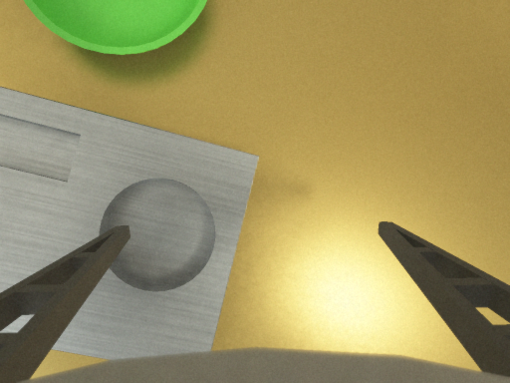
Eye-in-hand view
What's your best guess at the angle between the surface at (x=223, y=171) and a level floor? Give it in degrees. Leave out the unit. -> 0
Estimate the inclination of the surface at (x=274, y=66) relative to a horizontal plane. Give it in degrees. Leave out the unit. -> 0
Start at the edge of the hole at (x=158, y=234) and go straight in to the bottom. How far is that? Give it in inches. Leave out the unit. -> 0.4
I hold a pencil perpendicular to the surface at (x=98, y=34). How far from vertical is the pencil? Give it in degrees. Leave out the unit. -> 38
